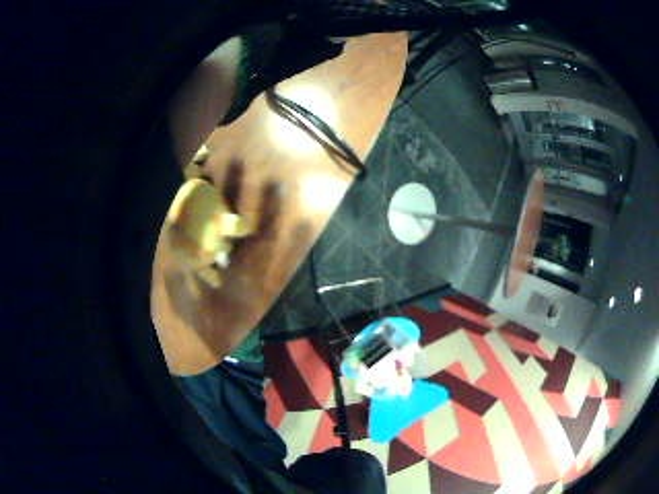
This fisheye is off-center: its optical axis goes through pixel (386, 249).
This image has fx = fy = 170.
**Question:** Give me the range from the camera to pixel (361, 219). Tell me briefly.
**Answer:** The distance between the lens and pixel (361, 219) is 1.29 m.

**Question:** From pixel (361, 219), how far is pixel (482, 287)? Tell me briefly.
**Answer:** distance from pixel (361, 219) to pixel (482, 287) is roughly 2.04 m

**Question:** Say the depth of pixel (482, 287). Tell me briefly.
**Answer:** Pixel (482, 287) is at a depth of 2.21 m.

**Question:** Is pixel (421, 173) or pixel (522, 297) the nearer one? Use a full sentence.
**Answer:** Comparing pixel (421, 173) and pixel (522, 297), the smaller distance from the camera belongs to pixel (421, 173).

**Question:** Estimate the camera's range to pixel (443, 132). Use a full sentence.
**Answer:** From the viewpoint of this photo, pixel (443, 132) is 1.49 m away.

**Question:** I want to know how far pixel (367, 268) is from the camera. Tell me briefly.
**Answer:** The camera is separated from pixel (367, 268) by 1.38 m.

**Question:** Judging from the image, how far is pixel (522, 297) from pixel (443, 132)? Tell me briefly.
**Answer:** The 3D distance between pixel (522, 297) and pixel (443, 132) comes to 2.48 m.

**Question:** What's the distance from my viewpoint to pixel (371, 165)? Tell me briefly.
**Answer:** From the lens, pixel (371, 165) is about 1.23 m away.

